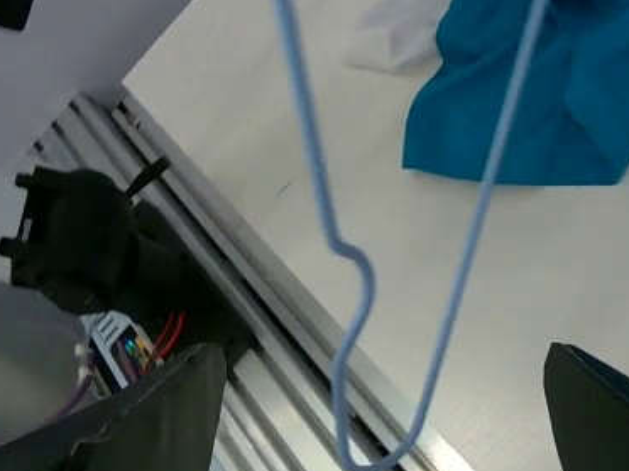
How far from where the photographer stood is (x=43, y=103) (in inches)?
29.61

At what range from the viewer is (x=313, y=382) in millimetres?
471

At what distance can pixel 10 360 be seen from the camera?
0.65 m

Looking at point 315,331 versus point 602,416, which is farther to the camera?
point 315,331

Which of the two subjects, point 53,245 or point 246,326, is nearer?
point 53,245

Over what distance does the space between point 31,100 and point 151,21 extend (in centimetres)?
15.3

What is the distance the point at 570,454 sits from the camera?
0.406 feet

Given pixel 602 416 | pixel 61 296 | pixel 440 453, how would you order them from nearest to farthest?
pixel 602 416, pixel 440 453, pixel 61 296

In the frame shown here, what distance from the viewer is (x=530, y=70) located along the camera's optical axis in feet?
1.46

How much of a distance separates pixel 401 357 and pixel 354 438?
2.46 inches

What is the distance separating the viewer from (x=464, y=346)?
0.42 metres

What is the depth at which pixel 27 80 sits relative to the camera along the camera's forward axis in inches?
28.62

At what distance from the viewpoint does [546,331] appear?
0.39 m

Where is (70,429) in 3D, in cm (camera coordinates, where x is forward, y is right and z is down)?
(9.9, -3.6, 2.9)

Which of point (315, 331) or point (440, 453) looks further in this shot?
point (315, 331)

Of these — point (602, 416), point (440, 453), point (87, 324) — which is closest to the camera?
point (602, 416)

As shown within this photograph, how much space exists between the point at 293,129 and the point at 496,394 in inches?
11.42

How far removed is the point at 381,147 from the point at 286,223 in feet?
0.32

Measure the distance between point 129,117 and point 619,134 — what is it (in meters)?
0.51

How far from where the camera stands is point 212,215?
1.934 feet

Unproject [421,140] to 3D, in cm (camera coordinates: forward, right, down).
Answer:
(47.9, 7.8, -6.8)

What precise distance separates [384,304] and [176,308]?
0.577ft

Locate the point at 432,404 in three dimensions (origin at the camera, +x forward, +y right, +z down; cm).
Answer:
(41.5, 7.5, 10.9)
